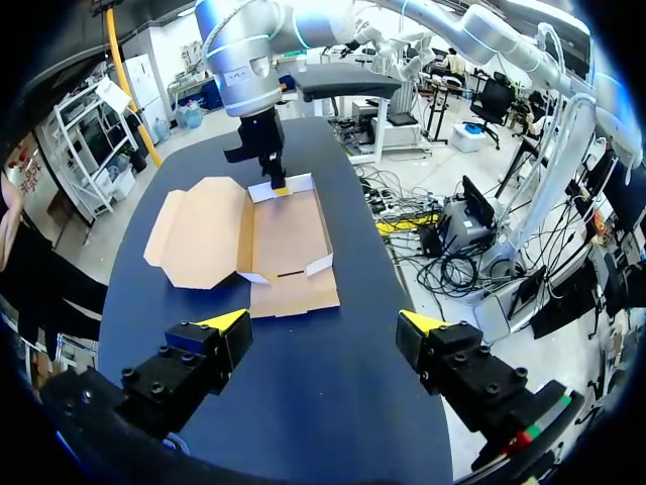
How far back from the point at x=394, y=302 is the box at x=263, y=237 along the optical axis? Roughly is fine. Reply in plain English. My estimate is 8 cm.
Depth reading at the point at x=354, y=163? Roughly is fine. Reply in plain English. 175 cm or so.
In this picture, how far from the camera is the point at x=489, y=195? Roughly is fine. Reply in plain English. Close to 153 cm.
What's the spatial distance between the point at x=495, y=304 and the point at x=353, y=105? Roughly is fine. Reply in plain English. I'd say 220 cm.
